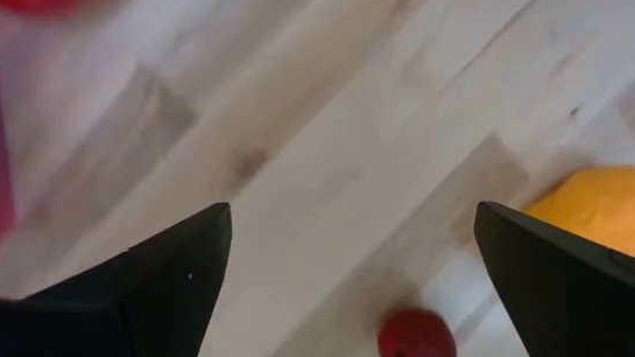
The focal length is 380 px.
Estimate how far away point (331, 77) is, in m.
0.21
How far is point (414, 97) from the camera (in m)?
0.23
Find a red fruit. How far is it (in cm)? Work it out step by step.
Position in the image: (417, 336)
Endpoints: (379, 333), (451, 333)
Apparent size = 451 - 379 = 72 px
Actual size ~ 4.6 cm
Depth = focal length * actual size / apparent size = 380 * 4.6 / 72 = 24.3 cm
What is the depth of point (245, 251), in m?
0.23
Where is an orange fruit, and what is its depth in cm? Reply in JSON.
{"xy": [604, 208], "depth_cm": 22.0}
